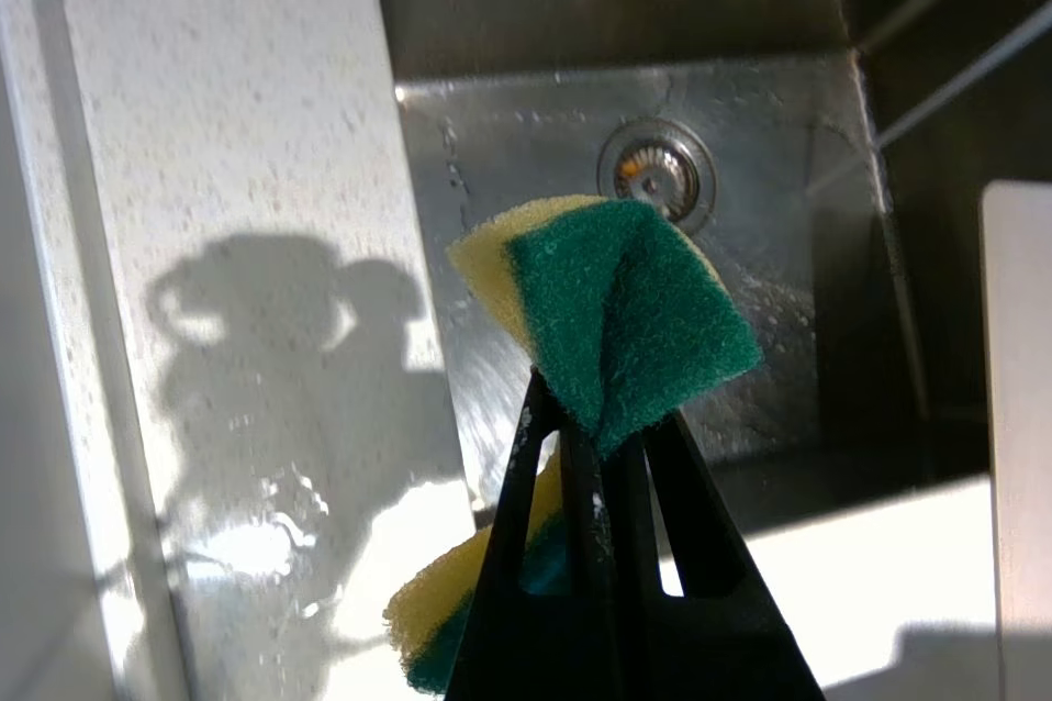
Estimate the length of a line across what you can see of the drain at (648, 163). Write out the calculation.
Actual size: about 11.1 cm
Edges: (605, 144), (713, 193)
Apparent size = sqrt((713 - 605)^2 + (193 - 144)^2) = 119 px
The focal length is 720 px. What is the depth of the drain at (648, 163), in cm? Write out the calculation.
Depth = focal length * actual size / apparent size = 720 * 11.1 / 119 = 67.2 cm
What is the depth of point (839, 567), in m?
0.426
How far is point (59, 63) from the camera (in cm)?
32.8
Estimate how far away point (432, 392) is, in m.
0.375
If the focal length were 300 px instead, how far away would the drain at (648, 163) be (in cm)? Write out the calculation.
Depth = focal length * actual size / apparent size = 300 * 11.1 / 119 = 28.0 cm
